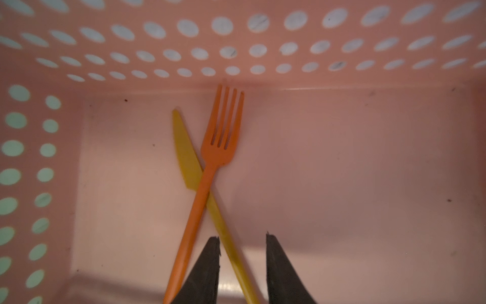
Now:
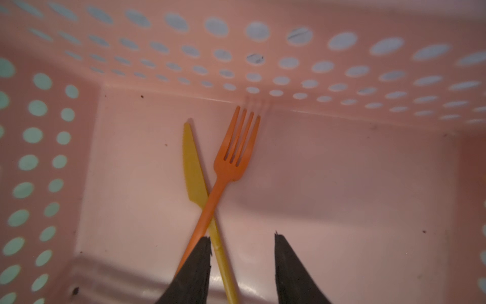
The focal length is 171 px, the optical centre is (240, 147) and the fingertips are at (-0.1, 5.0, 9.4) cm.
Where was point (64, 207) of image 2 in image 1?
[54, 223]
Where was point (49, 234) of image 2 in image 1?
[40, 252]
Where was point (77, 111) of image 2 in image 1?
[60, 122]
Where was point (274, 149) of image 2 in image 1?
[264, 129]
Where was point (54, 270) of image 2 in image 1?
[48, 292]
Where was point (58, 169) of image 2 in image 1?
[45, 182]
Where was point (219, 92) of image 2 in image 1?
[200, 81]
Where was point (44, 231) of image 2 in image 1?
[33, 249]
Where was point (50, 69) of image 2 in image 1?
[27, 81]
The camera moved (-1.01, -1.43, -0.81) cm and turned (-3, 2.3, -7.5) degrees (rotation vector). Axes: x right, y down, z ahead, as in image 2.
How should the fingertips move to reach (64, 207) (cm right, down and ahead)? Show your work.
Same point in image 1: (54, 223)
Lens distortion: small
Without the rotation = (54, 223) rotated by (3, -2.3, 7.5) degrees = (34, 190)
Disparity in x = 34 - 64 = -30 px
Pixels from centre = 34 - 240 = -206 px
Depth = (focal length * move right - pixels from centre * move ahead) / disparity = (171 * (-1.01) - (-206) * (-0.81)) / (-30) = (-172.71 - 166.86) / (-30) = -339.57 / (-30) = 11.3 cm
Right of the camera ~ -11.7 cm
Down from the camera ~ 3.8 cm
From the fingertips = (right, down, depth) - fingertips = (-11.7, 3.8, 11.3) - (-0.1, 5.0, 9.4) = (-11.6, -1.2, 1.9) cm
Between the fingers? no
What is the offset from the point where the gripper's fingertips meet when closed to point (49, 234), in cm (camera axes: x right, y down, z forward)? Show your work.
Same point in image 1: (40, 252)
Lens distortion: small
Without the rotation = (40, 252) rotated by (3, -2.3, 7.5) degrees = (17, 217)
Disparity in x = 17 - 49 = -32 px
Pixels from centre = 17 - 240 = -223 px
Depth = (focal length * move right - pixels from centre * move ahead) / disparity = (171 * (-1.01) - (-223) * (-0.81)) / (-32) = (-172.71 - 180.63) / (-32) = -353.34 / (-32) = 11.0 cm
Right of the camera ~ -12.3 cm
Down from the camera ~ 5.3 cm
From the fingertips = (right, down, depth) - fingertips = (-12.3, 5.3, 11.0) - (-0.1, 5.0, 9.4) = (-12.2, 0.3, 1.6) cm
Between the fingers? no
